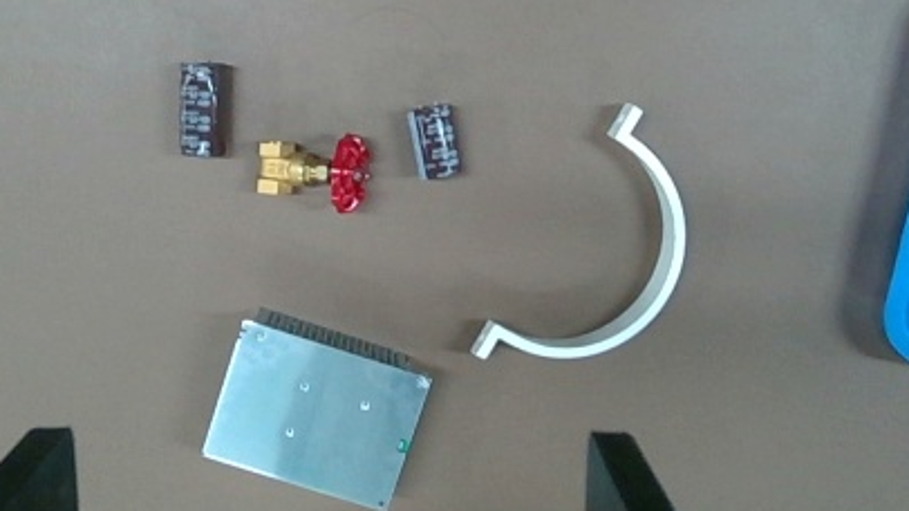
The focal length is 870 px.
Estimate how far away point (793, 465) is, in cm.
61.9
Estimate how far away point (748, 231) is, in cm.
60.4
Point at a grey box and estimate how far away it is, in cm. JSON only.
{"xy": [321, 409], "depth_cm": 57.3}
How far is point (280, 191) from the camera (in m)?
0.58
